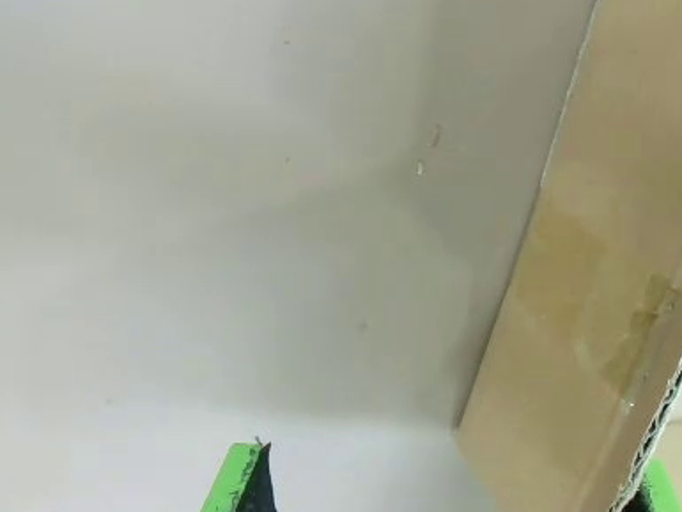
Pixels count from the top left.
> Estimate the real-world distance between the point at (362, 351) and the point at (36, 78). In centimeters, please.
approx. 18.2 cm
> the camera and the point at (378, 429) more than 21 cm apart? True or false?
true
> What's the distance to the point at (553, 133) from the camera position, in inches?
approx. 11.0 in
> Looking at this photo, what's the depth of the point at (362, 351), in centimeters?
approx. 29.1 cm
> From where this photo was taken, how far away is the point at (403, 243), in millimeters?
approx. 279 mm
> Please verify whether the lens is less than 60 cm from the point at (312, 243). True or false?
true
